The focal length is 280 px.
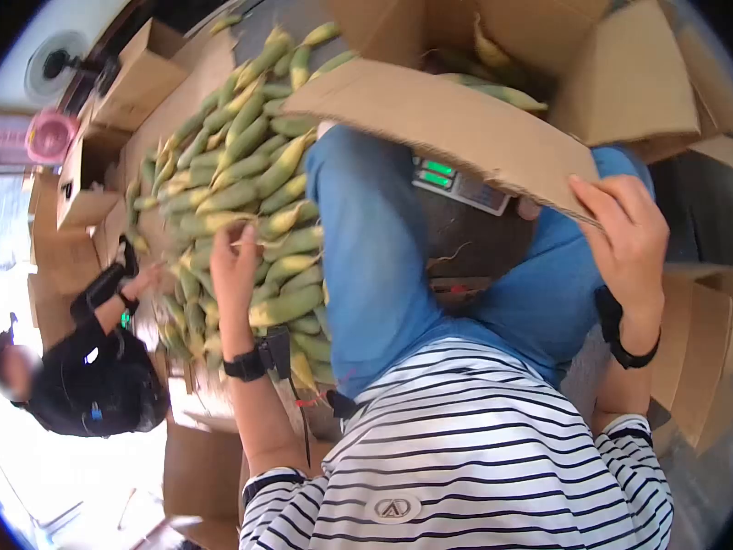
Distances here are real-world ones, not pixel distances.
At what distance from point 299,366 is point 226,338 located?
1.435ft

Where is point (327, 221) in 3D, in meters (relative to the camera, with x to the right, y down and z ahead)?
(-0.040, -0.056, 0.287)

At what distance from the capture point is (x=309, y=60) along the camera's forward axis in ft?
2.286

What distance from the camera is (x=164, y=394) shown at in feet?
2.475

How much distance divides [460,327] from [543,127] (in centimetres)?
28.7

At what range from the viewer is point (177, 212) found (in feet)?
2.498

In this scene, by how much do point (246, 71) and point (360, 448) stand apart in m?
1.016

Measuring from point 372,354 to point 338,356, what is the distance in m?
0.060

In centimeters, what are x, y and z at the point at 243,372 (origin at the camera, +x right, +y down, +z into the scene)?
(-15.1, 11.8, 30.7)

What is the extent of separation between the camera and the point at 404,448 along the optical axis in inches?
8.34

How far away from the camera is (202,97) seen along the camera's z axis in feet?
2.927

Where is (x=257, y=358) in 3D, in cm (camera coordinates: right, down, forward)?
(-13.8, 10.5, 32.6)

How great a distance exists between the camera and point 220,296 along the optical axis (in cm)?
30.5

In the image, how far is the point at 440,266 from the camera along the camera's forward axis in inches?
36.24

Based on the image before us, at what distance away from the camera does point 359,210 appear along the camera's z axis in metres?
0.265

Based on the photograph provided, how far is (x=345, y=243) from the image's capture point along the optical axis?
283mm
